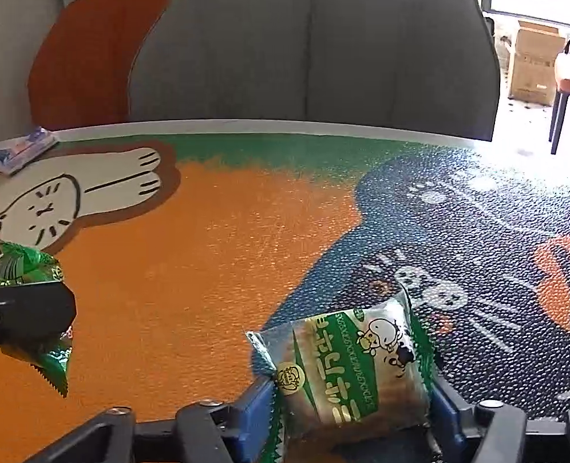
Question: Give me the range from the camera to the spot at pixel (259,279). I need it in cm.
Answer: 22.3

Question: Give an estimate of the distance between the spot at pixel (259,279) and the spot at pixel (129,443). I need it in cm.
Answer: 15.0

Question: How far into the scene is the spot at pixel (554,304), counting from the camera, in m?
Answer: 0.177

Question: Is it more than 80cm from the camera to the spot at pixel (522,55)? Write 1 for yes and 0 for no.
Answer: 1

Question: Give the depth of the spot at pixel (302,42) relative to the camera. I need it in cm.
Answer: 52.1

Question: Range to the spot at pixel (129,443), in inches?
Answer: 2.9

